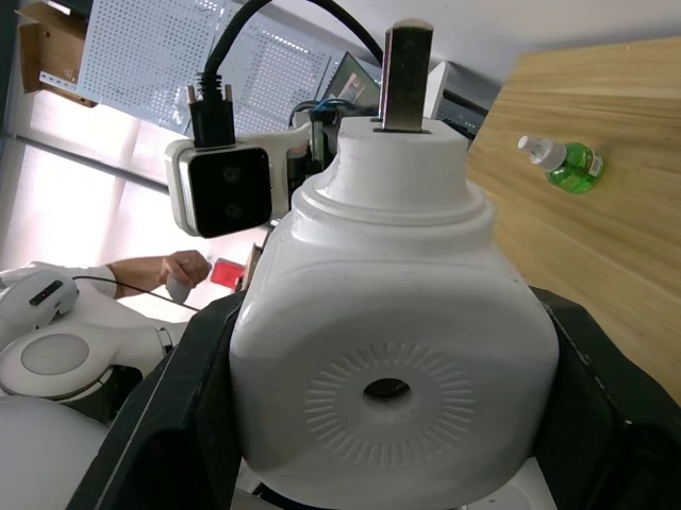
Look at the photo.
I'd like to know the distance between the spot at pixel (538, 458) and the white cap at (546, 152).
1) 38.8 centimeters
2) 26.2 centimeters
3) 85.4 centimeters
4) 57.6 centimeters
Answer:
1)
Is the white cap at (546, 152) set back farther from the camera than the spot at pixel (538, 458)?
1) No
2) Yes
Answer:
2)
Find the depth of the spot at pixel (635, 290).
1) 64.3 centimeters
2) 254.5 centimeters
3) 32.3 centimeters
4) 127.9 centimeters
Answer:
3)
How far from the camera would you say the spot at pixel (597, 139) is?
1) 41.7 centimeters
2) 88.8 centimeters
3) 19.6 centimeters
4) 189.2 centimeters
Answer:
1)
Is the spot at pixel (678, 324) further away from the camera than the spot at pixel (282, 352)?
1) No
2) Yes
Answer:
2)
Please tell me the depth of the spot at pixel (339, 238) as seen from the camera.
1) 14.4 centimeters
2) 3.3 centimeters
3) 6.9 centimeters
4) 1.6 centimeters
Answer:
3)
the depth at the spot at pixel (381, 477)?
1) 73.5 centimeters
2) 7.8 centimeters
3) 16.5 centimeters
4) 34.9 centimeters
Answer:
2)
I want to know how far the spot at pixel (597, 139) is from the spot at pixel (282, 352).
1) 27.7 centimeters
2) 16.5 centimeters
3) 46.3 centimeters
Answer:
3)
